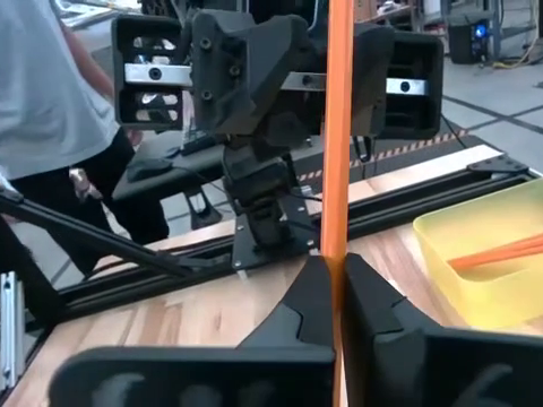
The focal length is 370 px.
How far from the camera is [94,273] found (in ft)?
2.108

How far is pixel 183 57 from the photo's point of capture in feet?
0.662

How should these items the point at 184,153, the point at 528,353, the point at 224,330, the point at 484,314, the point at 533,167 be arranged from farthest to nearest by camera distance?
the point at 533,167, the point at 184,153, the point at 224,330, the point at 484,314, the point at 528,353

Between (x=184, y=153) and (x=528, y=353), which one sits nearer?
(x=528, y=353)

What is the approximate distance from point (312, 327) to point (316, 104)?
0.172 metres

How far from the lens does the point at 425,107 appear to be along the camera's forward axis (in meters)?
0.223

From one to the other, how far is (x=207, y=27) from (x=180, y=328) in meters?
0.394

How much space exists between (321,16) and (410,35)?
5.5cm

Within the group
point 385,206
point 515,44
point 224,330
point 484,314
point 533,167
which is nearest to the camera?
point 484,314

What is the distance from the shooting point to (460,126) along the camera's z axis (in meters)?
2.908

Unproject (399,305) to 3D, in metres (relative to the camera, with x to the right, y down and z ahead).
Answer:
(0.025, 0.020, 0.070)

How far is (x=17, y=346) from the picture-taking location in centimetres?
50.1

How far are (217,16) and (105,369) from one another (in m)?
0.179

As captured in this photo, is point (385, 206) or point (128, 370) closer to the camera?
point (128, 370)

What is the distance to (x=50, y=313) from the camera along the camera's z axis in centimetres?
56.4

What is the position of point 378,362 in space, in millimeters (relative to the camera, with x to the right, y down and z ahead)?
(18, 27, 61)

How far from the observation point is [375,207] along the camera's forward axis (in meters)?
0.559

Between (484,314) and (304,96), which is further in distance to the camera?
(484,314)

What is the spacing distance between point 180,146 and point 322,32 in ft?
2.714

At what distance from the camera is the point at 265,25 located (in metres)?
0.144

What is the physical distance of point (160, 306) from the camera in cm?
52.8

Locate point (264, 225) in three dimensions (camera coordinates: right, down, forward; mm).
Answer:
(-10, 31, 512)

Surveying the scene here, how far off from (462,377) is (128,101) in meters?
0.198
